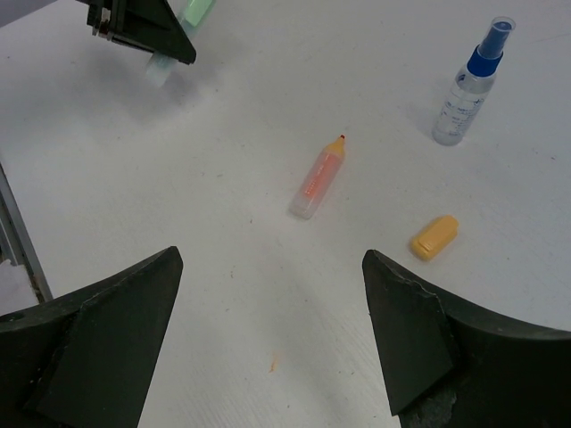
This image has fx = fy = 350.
Question: Report the distance the mint-green marker at [193, 15] lies ahead of the fingertips along the gripper's heading. [millimetres] Answer in a sentence.
Answer: Only counting the approach direction, the mint-green marker at [193, 15] is forward of the fingertip plane by 309 mm.

Question: How far must I translate sideways so my jaws align with the mint-green marker at [193, 15], in millimetres? Answer in a sentence.
Answer: Taken left-right from the claw, the mint-green marker at [193, 15] is located 92 mm left.

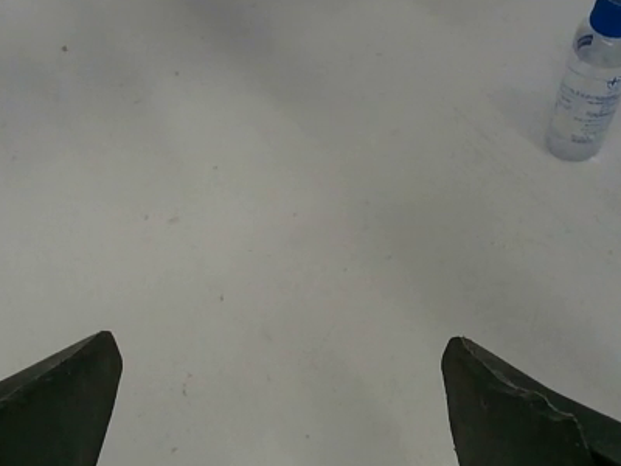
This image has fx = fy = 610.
Question: Report the distance the bottle at [609, 38] lies ahead of the fingertips along the gripper's heading. [millimetres] Answer in a sentence.
Answer: Only counting the approach direction, the bottle at [609, 38] is forward of the fingertip plane by 185 mm.

Question: How far must I translate sideways so my jaws align with the bottle at [609, 38], in millimetres? Answer in a sentence.
Answer: Taken left-right from the claw, the bottle at [609, 38] is located 147 mm right.

